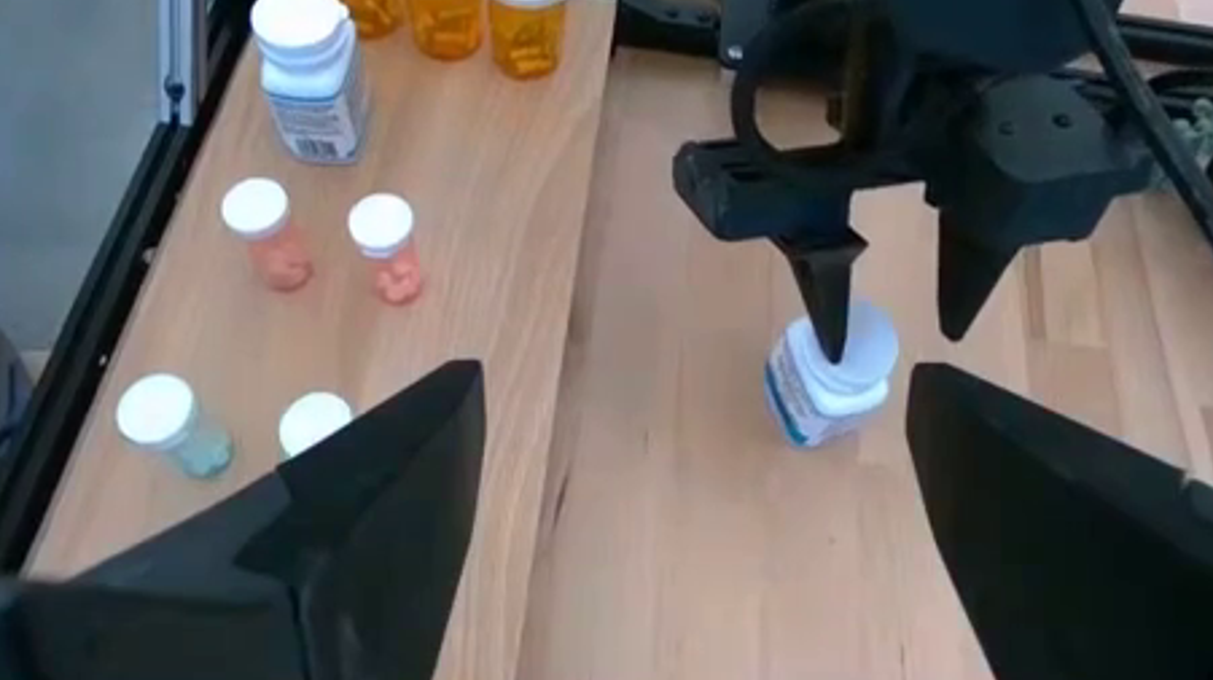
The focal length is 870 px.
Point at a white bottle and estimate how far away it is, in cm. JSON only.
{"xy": [299, 20], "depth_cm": 37.5}
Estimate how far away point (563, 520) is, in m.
0.411
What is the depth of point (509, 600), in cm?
35.0
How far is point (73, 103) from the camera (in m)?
1.457
